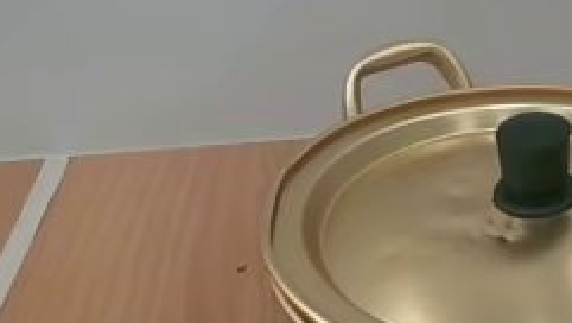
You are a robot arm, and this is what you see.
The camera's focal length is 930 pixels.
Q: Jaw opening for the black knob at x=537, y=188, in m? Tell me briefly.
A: The black knob at x=537, y=188 measures 0.020 metres across.
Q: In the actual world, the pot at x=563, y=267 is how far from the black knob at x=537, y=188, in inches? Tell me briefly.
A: The distance of the pot at x=563, y=267 from the black knob at x=537, y=188 is about 1.1 inches.
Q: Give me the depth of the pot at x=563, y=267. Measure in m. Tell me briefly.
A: Seen from the camera, the pot at x=563, y=267 lies at a depth of 0.261 metres.
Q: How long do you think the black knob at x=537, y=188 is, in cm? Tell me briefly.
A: Measured end to end, the black knob at x=537, y=188 is approximately 3.2 centimetres.
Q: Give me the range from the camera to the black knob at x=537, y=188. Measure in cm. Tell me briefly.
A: The black knob at x=537, y=188 sits 27.8 centimetres from the camera.
